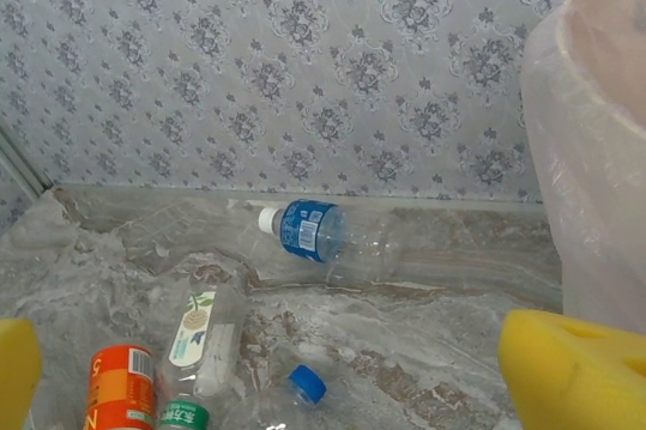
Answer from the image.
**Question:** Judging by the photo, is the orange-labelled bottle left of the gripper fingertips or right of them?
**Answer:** left

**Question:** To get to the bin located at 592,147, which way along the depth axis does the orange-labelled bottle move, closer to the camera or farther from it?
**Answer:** closer

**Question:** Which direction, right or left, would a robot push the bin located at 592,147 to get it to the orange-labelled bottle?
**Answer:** left

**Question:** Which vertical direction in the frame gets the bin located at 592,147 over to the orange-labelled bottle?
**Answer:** down

